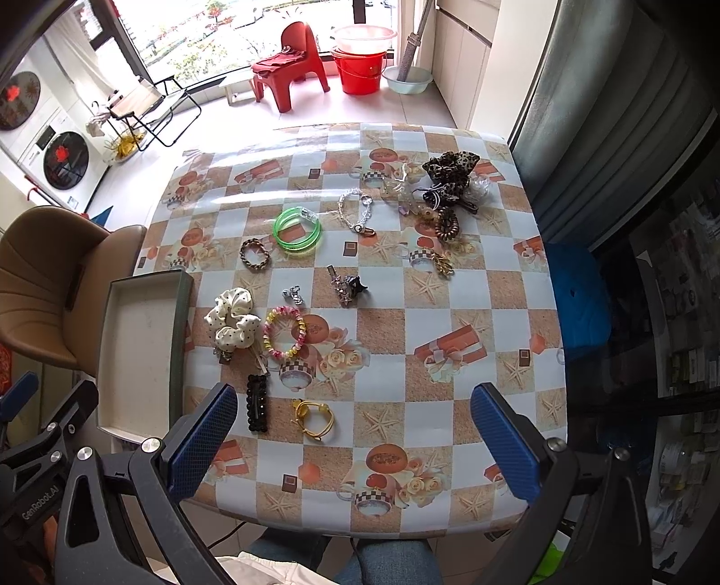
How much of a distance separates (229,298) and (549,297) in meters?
0.512

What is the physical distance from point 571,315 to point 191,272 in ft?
2.649

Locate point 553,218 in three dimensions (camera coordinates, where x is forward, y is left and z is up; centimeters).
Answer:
(52.6, -49.5, 21.8)

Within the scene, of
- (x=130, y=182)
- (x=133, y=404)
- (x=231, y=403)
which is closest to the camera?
(x=231, y=403)

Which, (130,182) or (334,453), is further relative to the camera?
(130,182)

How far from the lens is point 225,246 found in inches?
17.24

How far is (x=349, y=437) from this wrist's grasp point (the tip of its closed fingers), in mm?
245

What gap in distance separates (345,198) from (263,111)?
1.593 m

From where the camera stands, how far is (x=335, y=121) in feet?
4.372

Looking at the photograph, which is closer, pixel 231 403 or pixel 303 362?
pixel 231 403

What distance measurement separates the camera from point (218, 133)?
55.16 inches

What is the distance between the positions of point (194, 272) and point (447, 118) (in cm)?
160.5

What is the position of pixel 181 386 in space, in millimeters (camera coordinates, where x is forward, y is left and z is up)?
(363, 270, -124)

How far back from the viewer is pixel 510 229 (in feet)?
1.357

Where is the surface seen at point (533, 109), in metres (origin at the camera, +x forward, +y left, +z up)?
(0.345, -0.349, 0.383)

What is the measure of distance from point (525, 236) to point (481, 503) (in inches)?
17.11

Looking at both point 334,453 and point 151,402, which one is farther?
point 151,402

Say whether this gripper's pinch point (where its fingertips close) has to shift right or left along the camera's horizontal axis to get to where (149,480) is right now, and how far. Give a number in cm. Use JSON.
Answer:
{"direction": "left", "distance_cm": 5.9}

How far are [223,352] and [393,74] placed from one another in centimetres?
191.1

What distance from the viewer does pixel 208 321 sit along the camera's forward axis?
359 millimetres

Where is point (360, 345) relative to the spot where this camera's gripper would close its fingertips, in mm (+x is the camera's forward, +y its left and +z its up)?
(244, -9, -16)

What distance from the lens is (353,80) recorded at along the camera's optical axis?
4.232ft

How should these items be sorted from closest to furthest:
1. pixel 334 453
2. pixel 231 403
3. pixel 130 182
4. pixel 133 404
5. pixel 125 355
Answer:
pixel 231 403 < pixel 334 453 < pixel 133 404 < pixel 125 355 < pixel 130 182

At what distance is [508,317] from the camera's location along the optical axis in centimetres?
36.8

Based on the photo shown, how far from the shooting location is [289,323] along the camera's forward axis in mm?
388

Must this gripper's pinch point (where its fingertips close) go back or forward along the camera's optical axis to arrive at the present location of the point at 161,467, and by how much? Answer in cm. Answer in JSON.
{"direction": "back", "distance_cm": 6.8}

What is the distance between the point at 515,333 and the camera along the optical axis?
36.0cm
